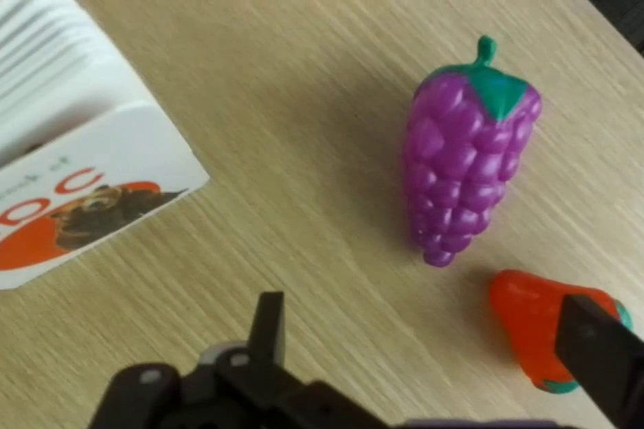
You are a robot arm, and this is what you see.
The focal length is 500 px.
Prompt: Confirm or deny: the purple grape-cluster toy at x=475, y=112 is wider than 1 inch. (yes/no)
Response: Yes.

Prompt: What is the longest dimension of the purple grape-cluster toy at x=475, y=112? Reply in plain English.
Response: Physically, the purple grape-cluster toy at x=475, y=112 is about 2.7 inches in length.

